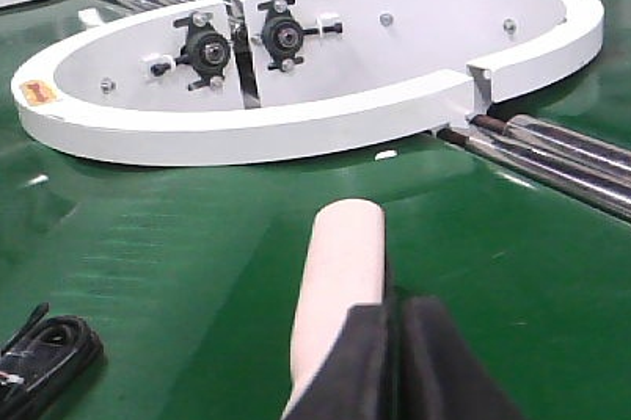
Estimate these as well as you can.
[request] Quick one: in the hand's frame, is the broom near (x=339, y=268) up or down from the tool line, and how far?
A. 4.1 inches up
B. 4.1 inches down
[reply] B
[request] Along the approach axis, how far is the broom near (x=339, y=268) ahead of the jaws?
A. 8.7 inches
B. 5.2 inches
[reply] A
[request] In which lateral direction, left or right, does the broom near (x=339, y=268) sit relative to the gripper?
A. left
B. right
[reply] A
